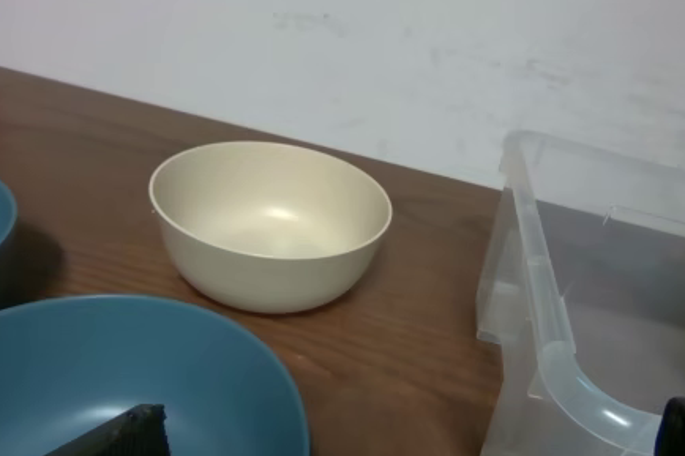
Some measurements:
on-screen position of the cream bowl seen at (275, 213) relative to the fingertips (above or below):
above
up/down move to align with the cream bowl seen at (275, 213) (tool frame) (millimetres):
95 down
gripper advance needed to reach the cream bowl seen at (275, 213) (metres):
0.336
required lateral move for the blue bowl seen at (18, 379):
left
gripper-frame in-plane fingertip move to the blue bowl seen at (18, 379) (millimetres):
182 to the left; 90 down
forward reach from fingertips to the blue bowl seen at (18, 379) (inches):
4.6
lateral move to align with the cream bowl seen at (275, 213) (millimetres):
109 to the left
